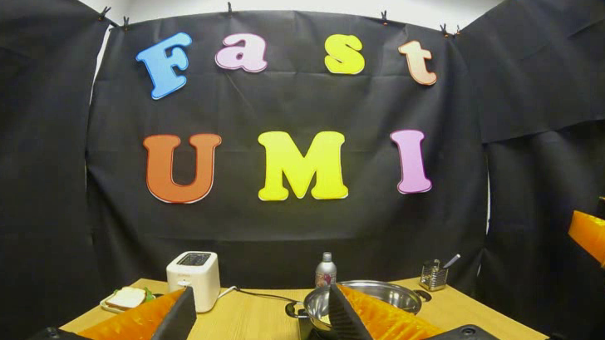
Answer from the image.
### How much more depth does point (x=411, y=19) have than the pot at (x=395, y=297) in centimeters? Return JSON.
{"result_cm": 72}

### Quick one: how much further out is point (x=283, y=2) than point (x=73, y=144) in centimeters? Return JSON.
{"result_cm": 56}

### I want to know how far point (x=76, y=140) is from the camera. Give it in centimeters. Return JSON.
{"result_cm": 75}

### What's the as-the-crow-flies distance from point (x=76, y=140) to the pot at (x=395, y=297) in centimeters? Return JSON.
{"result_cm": 121}

